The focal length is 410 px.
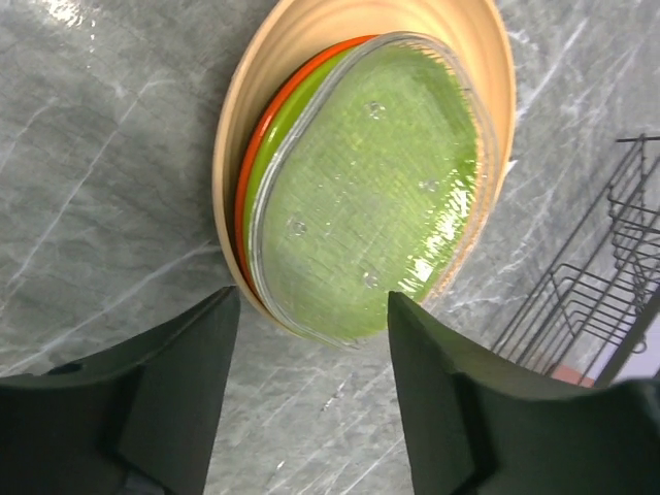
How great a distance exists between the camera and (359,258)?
0.208 metres

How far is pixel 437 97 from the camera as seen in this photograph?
19.8 centimetres

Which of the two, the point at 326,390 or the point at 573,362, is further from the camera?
the point at 573,362

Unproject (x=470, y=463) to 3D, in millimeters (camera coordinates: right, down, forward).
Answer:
(24, 35, 66)

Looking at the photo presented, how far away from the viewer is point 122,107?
0.497 feet

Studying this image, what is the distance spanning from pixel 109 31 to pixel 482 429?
0.543ft

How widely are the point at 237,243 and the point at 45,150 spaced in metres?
0.076

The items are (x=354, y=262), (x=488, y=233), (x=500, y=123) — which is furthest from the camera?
(x=488, y=233)

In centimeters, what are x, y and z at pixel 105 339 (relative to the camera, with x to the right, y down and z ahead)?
(-10.1, 4.0, 18.1)

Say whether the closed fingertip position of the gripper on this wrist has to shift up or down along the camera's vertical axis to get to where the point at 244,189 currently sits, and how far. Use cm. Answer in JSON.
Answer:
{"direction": "up", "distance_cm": 4.1}

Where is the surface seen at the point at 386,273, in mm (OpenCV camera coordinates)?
(32, 13, 225)

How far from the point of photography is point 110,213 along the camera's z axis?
16.3cm

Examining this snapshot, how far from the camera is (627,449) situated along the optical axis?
0.036 metres

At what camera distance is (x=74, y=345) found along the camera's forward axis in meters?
0.174

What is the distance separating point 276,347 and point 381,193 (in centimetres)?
11.2

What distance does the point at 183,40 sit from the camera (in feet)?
0.509

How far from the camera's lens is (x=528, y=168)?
13.39 inches

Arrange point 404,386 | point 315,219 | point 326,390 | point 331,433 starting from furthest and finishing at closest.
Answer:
point 331,433, point 326,390, point 315,219, point 404,386

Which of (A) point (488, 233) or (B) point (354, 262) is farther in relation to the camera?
(A) point (488, 233)

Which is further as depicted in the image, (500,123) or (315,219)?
(500,123)

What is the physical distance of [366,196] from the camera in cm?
19.8

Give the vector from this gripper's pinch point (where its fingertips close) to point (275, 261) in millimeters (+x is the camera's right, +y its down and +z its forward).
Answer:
(-16, -13, 20)

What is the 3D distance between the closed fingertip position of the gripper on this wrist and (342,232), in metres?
0.055

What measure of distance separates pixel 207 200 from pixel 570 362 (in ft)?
2.142

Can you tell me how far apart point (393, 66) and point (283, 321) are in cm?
12.2

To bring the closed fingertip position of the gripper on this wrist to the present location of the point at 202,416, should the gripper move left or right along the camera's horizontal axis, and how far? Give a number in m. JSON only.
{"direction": "left", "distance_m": 0.029}
